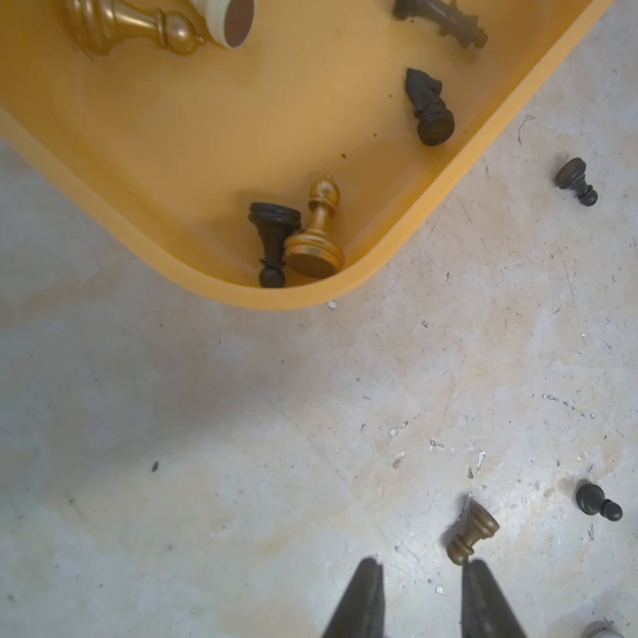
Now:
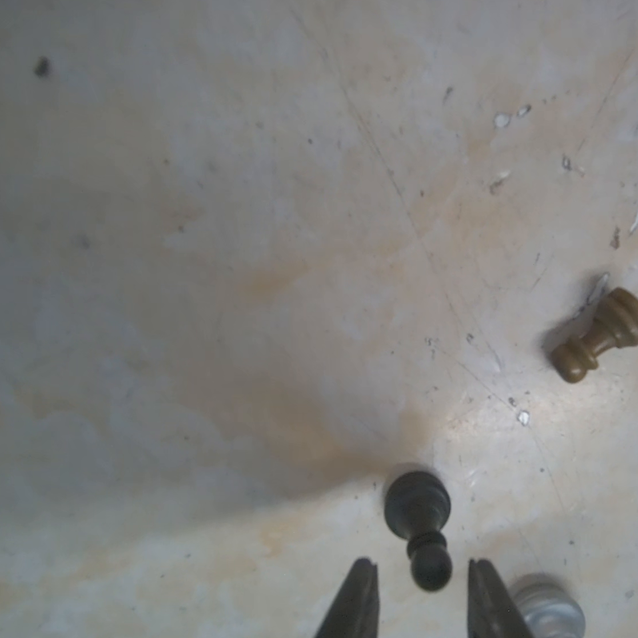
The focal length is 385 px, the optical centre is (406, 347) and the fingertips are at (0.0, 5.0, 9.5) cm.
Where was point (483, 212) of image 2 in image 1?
[392, 478]
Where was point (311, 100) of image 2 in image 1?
[292, 447]
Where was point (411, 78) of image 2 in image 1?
[343, 425]
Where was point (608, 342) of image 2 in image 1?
[475, 538]
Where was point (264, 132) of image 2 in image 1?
[268, 468]
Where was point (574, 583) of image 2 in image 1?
out of view
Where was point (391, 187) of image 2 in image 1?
[339, 478]
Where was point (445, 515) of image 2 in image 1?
out of view
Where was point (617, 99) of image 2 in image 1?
[452, 407]
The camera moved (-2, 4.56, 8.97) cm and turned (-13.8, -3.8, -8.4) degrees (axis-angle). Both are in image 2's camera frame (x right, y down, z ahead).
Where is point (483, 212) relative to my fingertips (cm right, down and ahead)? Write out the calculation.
Same point in image 1: (392, 478)
Lens distortion: small, but non-square pixels can throw off triangulation
Estimated depth: about 10.1 cm
Right of the camera: about 2.0 cm
Down from the camera: about -3.3 cm
Offset = (right, down, depth) - fingertips = (2.0, -3.3, 10.1) - (0.0, 5.0, 9.5) = (2.0, -8.3, 0.6) cm
Would closing now pinch that exact spot? no
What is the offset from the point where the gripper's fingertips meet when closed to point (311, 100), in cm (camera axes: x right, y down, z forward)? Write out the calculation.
Same point in image 1: (292, 447)
Lens distortion: small, but non-square pixels can throw off triangulation
Estimated depth: about 8.8 cm
Right of the camera: about -2.2 cm
Down from the camera: about -5.3 cm
Offset = (right, down, depth) - fingertips = (-2.2, -5.3, 8.8) - (0.0, 5.0, 9.5) = (-2.2, -10.3, -0.7) cm
Would closing now pinch that exact spot? no
